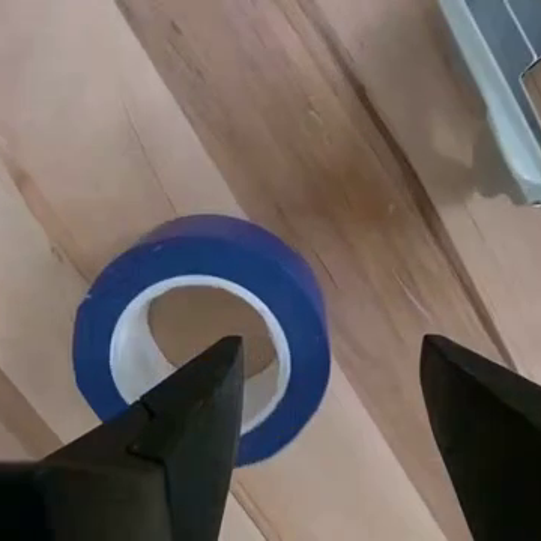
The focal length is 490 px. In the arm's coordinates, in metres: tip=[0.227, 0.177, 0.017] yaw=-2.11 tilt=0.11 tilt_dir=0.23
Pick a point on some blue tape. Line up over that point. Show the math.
Blue tape: at (307, 325)
Where the gripper would land: (340, 307)
Gap right in the image ≈ -0.008 m
Gap up in the image ≈ 0.007 m, after correcting for the viewing angle (in raw pixels, the point is below the landing spot)
Image right, in the arm's axes = (cos(yaw), sin(yaw)) = (cos(-2.11), sin(-2.11)) = (-0.513, -0.858)
Image up, in the arm's axes = (-sin(yaw), cos(yaw)) = (0.858, -0.513)
Move = gap right × image right + gap up × image up = -0.008 × (-0.513, -0.858) + 0.007 × (0.858, -0.513) = (0.010, 0.003) m
New position = tip + move = (0.227, 0.177) + (0.010, 0.003) = (0.237, 0.180) m
Distance to move = √(0.010² + 0.003²) = 0.010 m
Lined up to begin with (within 0.02 m)? 0.010 < 0.02, so yes
